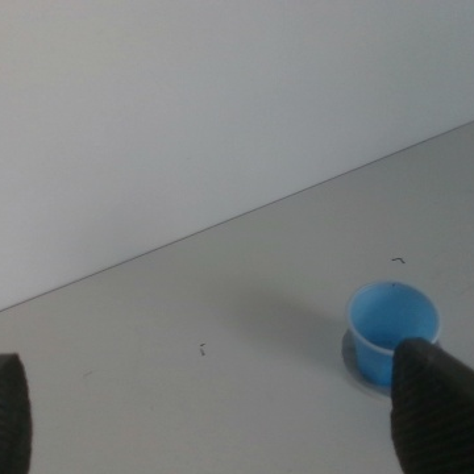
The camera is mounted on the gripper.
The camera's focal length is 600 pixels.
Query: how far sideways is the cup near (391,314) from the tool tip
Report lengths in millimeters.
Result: Right by 170 mm
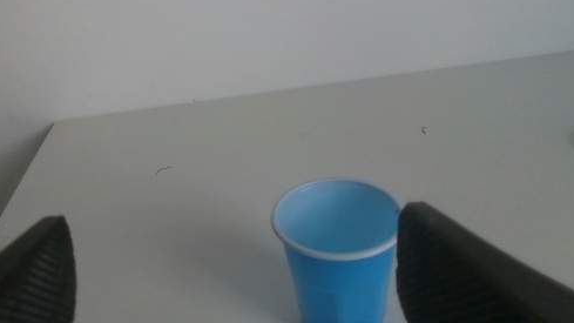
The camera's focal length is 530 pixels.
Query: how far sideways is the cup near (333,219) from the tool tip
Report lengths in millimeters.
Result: Right by 68 mm
